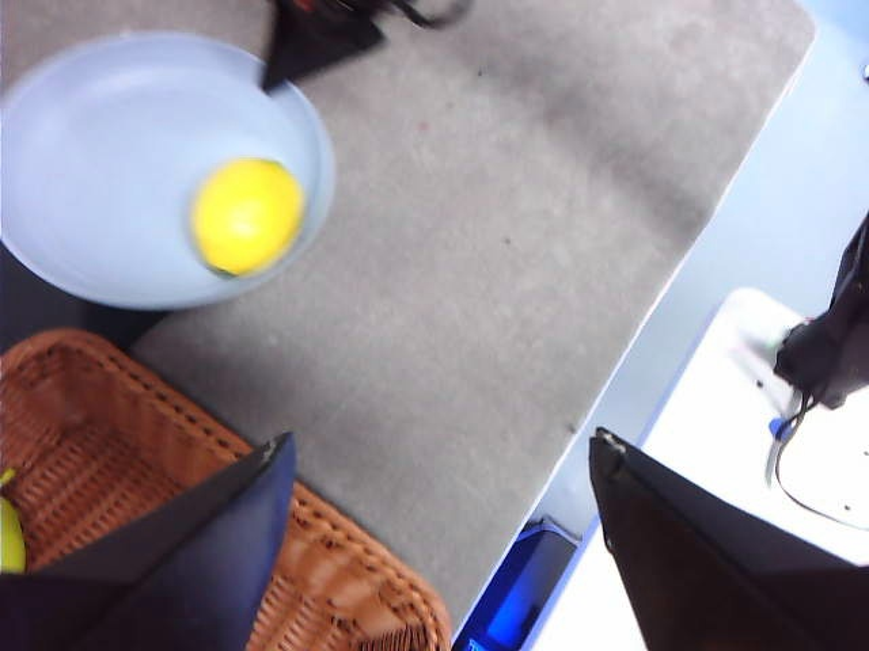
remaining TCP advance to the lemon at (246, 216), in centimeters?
About 30.3 cm

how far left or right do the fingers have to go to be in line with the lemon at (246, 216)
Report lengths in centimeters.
Left by 13.4 cm

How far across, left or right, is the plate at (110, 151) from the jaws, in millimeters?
Left by 252 mm

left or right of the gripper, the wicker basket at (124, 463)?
Left

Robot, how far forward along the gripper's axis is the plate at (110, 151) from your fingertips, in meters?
About 0.370 m

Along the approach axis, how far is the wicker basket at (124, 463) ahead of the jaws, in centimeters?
About 21.1 cm

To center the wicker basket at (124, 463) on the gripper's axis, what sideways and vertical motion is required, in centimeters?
Left by 19.6 cm and down by 14.0 cm

